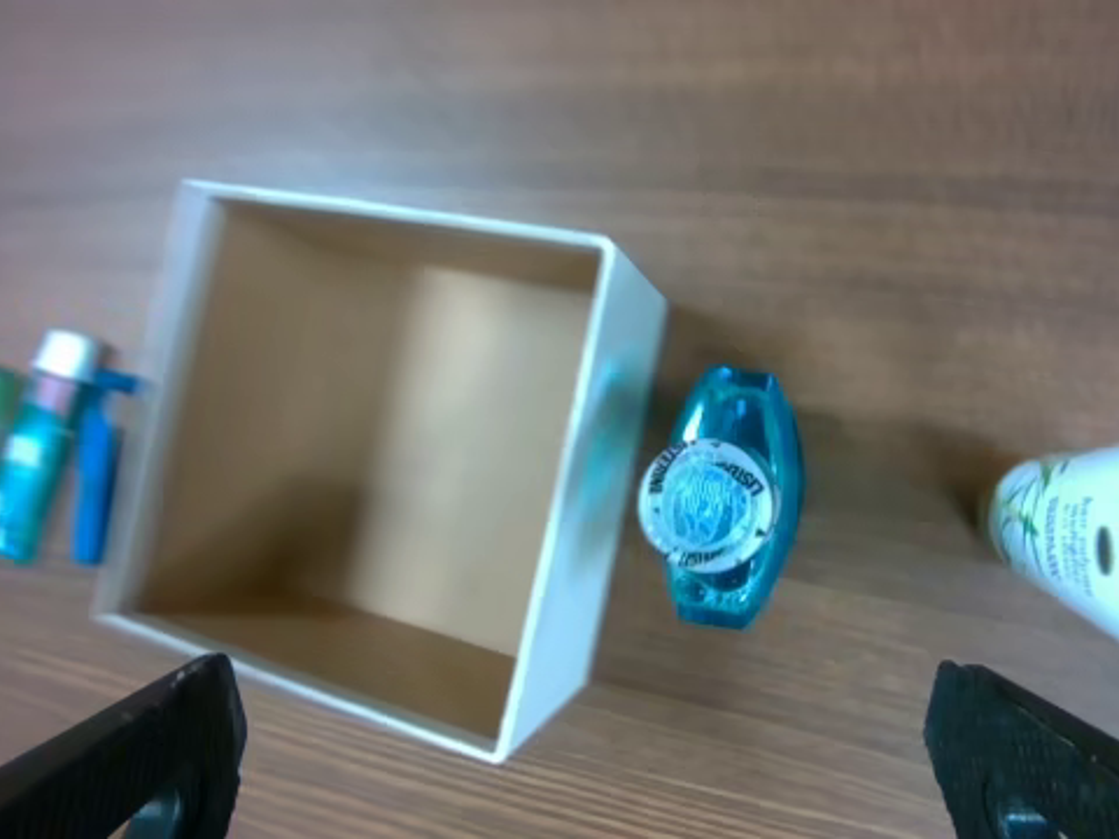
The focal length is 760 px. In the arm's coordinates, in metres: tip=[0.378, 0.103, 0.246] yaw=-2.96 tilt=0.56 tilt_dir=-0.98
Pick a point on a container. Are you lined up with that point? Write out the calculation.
Container: at (385, 434)
Going straight down, the gripper lands at: (710, 577)
Error right in the image: about -0.184 m
Error up in the image: about 0.050 m
Image right, in the arm's axes = (cos(yaw), sin(yaw)) = (cos(-2.96), sin(-2.96)) = (-0.984, -0.181)
Image up, in the arm's axes = (-sin(yaw), cos(yaw)) = (0.181, -0.984)
Move = error right * image right + error up * image up = -0.184 * (-0.984, -0.181) + 0.050 * (0.181, -0.984) = (0.190, -0.016) m
Goal = tip + move = (0.378, 0.103) + (0.190, -0.016) = (0.568, 0.087) m
Length of the move = sqrt(0.190^2 + (-0.016)^2) = 0.191 m
Lined up (within 0.02 m)? 0.191 >= 0.02, so no
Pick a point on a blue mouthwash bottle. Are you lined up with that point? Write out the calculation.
Blue mouthwash bottle: at (721, 481)
Going straight down, the gripper lands at: (710, 577)
Error right in the image: about 0.006 m
Error up in the image: about 0.027 m
Image right, in the arm's axes = (cos(yaw), sin(yaw)) = (cos(-2.96), sin(-2.96)) = (-0.984, -0.181)
Image up, in the arm's axes = (-sin(yaw), cos(yaw)) = (0.181, -0.984)
Move = error right * image right + error up * image up = 0.006 * (-0.984, -0.181) + 0.027 * (0.181, -0.984) = (-0.001, -0.028) m
Goal = tip + move = (0.378, 0.103) + (-0.001, -0.028) = (0.377, 0.075) m
Length of the move = sqrt((-0.001)^2 + (-0.028)^2) = 0.028 m
Lined up (within 0.02 m)? 0.028 >= 0.02, so no
